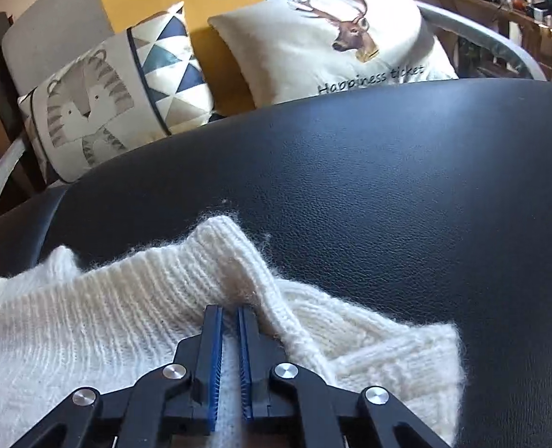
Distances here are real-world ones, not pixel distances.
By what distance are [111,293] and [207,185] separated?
0.10m

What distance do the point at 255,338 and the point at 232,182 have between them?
5.01 inches

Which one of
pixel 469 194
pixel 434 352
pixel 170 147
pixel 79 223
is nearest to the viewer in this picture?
pixel 434 352

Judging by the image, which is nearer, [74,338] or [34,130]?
[74,338]

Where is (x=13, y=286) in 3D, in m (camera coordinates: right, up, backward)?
(-0.196, -0.046, -0.152)

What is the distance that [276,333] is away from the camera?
106mm

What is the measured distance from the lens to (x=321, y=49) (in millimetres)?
513

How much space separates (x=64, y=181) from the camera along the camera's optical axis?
610 mm

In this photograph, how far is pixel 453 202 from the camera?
15.6cm

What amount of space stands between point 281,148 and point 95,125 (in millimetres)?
560

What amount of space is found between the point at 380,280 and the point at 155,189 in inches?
6.86

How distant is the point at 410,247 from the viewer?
14.4 centimetres

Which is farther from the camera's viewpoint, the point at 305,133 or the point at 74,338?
the point at 305,133

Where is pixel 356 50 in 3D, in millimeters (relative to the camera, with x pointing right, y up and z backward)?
(178, 354, -517)

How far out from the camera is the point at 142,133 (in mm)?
585

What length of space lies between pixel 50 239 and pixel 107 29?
2.089 ft

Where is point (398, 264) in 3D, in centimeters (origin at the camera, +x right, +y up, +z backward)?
(6.3, -1.9, -13.9)

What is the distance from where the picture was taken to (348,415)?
6.6 centimetres

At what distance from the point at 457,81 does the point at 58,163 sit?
2.648 feet

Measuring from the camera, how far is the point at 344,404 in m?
0.07

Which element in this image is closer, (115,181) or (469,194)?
(469,194)

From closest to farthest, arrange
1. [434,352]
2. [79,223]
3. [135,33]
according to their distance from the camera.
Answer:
[434,352] < [79,223] < [135,33]

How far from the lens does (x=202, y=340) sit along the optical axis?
93 mm
